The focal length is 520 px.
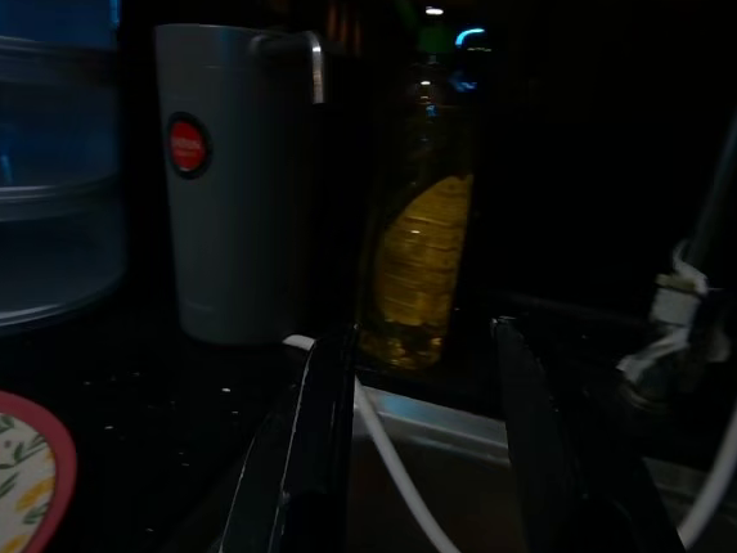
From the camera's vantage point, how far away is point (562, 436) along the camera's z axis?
72mm

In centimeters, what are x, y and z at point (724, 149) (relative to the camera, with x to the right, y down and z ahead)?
(23.2, -8.2, 32.8)

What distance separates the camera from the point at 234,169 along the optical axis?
1.238 feet

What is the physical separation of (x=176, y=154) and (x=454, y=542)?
1.155 ft

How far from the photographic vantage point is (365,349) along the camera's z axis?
450 mm

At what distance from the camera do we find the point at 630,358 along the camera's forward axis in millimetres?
354

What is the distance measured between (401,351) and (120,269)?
279 mm

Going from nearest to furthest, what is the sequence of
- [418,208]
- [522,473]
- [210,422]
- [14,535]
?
[522,473] → [14,535] → [210,422] → [418,208]

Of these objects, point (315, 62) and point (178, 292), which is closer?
point (315, 62)

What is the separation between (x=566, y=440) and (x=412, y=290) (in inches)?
14.02

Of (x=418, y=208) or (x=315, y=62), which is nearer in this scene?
(x=315, y=62)

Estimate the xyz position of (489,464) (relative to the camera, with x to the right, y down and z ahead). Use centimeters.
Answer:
(8.9, 13.8, 38.4)

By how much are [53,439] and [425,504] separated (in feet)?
0.830

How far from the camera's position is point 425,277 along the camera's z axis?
420 mm

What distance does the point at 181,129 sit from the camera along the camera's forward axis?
37.3 cm

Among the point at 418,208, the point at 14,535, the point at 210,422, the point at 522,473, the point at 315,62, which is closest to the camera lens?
the point at 522,473

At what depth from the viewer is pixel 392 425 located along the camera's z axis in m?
0.400

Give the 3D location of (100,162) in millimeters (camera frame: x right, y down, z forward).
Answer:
(-243, -104, 476)

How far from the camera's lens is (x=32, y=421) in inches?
11.07

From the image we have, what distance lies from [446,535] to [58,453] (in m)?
0.269

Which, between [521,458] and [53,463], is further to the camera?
[53,463]

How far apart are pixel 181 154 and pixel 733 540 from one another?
18.33 inches

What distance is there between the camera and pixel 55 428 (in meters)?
0.275
